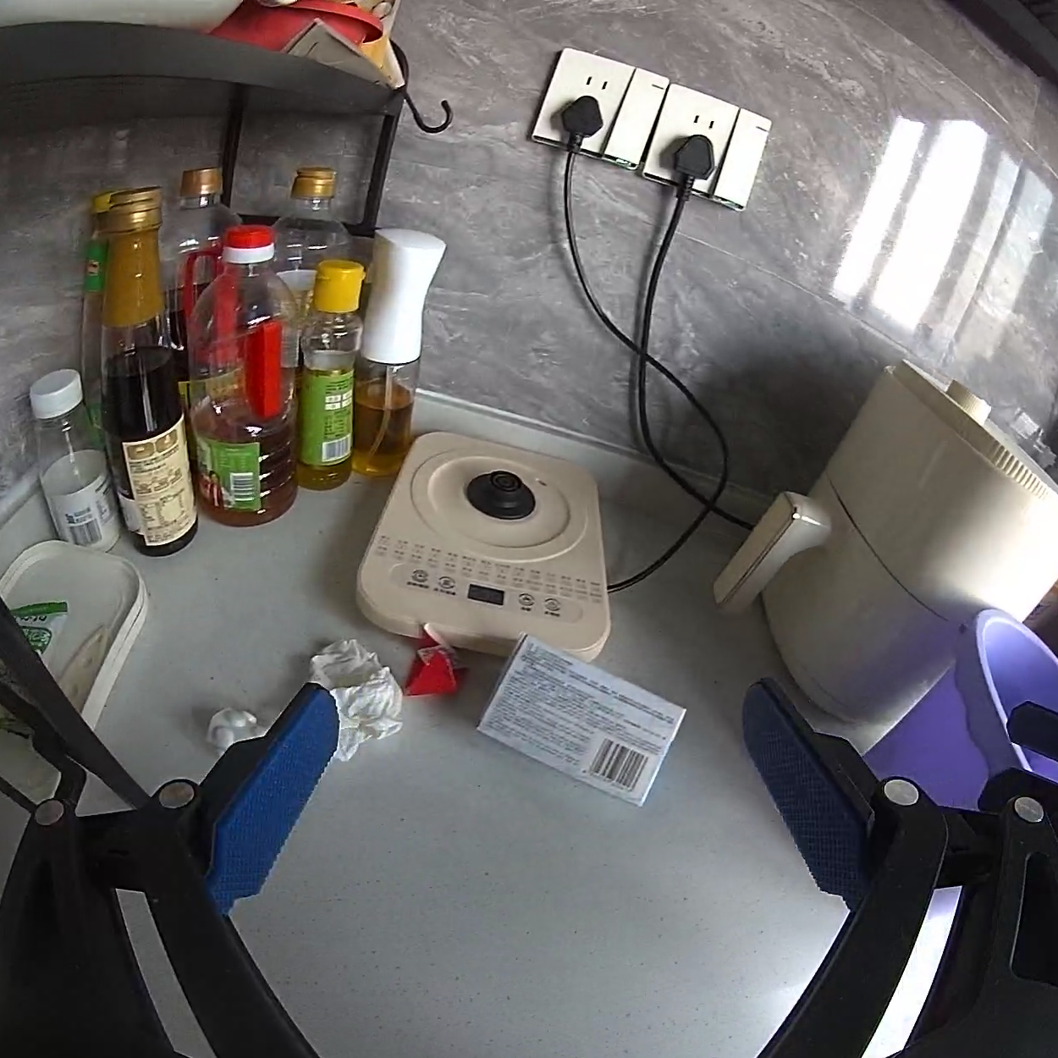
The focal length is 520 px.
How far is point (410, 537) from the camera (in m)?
0.35
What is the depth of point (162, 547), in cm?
29.9
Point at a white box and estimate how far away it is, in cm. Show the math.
Location: (553, 708)
Endpoints: (558, 770), (604, 671)
Size in pixels = √((604 - 558)² + (770 - 671)²) = 109 px
Actual size ≈ 6.1 cm
Distance = focal length × actual size / size in pixels = 520 × 6.1 / 109 = 29.1 cm
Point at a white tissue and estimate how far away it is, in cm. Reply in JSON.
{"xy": [366, 693], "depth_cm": 26.3}
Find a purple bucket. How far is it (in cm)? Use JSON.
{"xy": [949, 742], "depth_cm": 20.4}
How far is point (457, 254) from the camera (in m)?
0.38
